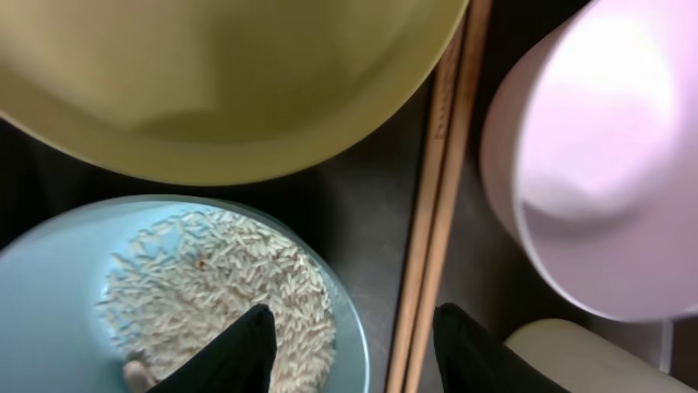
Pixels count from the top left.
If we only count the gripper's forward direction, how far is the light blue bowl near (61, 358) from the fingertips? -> Approx. 1.6 cm.
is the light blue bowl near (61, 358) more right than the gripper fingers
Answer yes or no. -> no
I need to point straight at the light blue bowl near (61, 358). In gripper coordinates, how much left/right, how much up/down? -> Left 10.2 cm, then down 3.4 cm.
